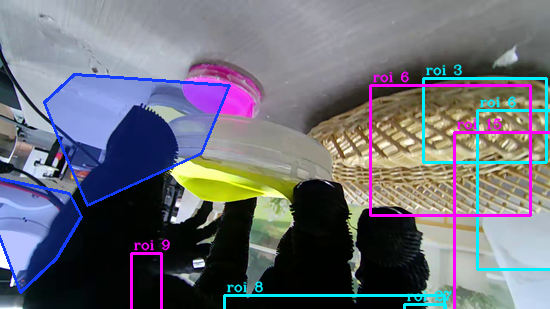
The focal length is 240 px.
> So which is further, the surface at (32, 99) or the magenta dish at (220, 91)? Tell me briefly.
The surface at (32, 99) is farther.
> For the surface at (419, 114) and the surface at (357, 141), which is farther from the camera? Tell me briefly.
It would be the surface at (357, 141).
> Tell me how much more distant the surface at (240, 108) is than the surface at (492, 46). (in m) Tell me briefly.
Estimated 0.122 m.
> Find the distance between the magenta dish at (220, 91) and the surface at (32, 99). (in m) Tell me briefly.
Close to 0.494 m.
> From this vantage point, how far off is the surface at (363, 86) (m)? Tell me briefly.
About 0.227 m.
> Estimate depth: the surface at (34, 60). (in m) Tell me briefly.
Looks like 0.316 m.
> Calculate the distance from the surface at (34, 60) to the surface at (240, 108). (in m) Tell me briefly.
0.300 m or so.
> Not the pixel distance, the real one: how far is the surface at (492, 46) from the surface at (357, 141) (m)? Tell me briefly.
It comes to 0.110 m.
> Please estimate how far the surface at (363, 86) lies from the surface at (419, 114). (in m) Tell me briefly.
About 0.062 m apart.
